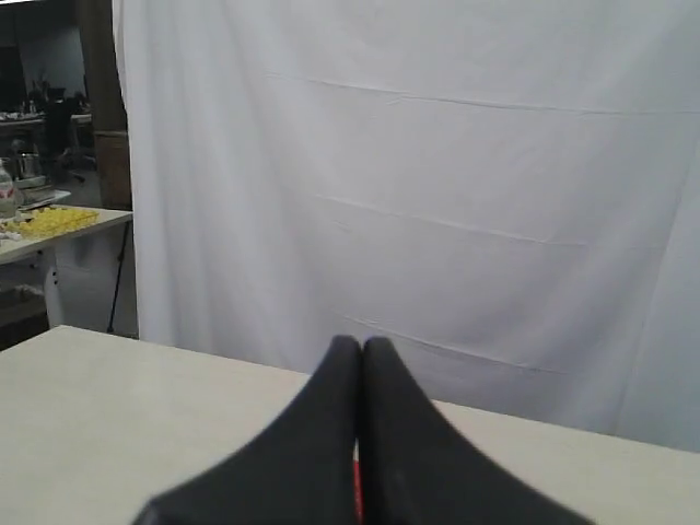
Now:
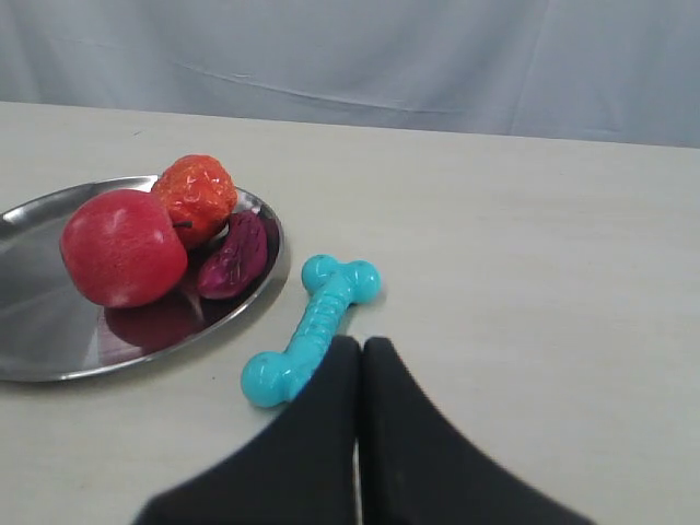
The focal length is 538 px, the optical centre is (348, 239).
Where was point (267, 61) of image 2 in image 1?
[398, 314]
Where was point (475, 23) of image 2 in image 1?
[583, 303]
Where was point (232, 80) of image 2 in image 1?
[367, 325]
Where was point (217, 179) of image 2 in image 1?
hidden
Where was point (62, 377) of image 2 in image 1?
out of view
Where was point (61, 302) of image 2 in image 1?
out of view
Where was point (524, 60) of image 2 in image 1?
[632, 338]
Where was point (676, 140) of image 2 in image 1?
out of view
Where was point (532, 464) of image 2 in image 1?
out of view
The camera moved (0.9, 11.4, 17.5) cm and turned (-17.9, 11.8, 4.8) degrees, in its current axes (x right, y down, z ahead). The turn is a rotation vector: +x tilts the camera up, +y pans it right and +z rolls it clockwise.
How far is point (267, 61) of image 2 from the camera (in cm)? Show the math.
Match in image 1: (398, 314)
Lens distortion: small
Corrected for the turn = (398, 314) rotated by (17.9, -11.8, -4.8) degrees = (285, 144)
Parallax in y = 144 - 61 = 83 px
Pixels from centre = 144 - 239 = -95 px
Depth = (focal length × move down - pixels from centre × move ahead) / parallax = (538 × 11.4 - (-95) × 17.5) / 83 = (6133.2 - (-1662.5)) / 83 = 7795.7 / 83 = 93.9 cm
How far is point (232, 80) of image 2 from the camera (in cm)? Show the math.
Match in image 1: (367, 325)
Lens distortion: small
Corrected for the turn = (367, 325) rotated by (17.9, -11.8, -4.8) degrees = (255, 158)
Parallax in y = 158 - 80 = 78 px
Pixels from centre = 158 - 239 = -81 px
Depth = (focal length × move down - pixels from centre × move ahead) / parallax = (538 × 11.4 - (-81) × 17.5) / 78 = (6133.2 - (-1417.5)) / 78 = 7550.7 / 78 = 96.8 cm
